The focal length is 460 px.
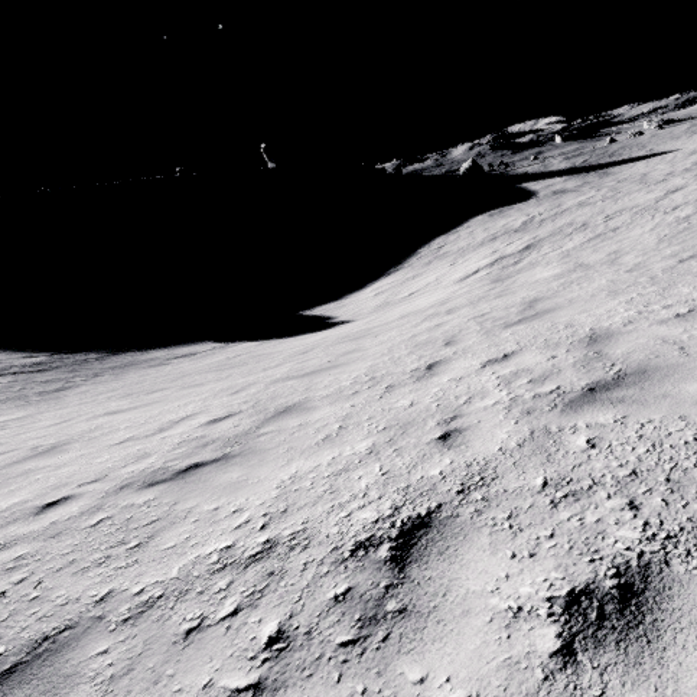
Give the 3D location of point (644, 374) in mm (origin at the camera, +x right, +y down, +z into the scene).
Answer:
(2629, 226, 4028)

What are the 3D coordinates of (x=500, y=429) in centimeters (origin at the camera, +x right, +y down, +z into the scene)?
(124, 65, 375)

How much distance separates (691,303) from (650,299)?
0.94 m

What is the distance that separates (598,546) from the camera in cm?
227

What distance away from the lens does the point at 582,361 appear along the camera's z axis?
4788 mm

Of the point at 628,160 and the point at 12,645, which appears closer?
the point at 12,645

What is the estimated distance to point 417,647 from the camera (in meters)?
2.01

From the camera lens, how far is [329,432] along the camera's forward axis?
5.08 m

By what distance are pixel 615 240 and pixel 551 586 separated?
1579 cm

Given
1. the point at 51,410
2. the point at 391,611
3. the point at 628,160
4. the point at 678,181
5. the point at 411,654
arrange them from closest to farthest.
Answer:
the point at 411,654 < the point at 391,611 < the point at 51,410 < the point at 678,181 < the point at 628,160

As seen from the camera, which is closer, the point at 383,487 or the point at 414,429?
the point at 383,487

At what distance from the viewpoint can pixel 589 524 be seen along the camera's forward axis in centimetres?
243

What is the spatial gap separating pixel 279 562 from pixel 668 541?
2074 mm

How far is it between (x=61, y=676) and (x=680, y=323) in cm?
610

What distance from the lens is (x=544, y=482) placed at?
2.89 metres

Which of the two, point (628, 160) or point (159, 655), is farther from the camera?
point (628, 160)

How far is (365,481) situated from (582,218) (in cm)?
2477

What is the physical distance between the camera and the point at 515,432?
3.63 m

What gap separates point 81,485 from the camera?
538 cm

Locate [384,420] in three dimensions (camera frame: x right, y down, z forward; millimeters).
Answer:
(386, 750, 4888)

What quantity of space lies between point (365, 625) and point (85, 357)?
25717 mm

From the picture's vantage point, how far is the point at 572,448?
3.19 m

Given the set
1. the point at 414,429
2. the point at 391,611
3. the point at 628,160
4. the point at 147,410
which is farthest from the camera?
the point at 628,160
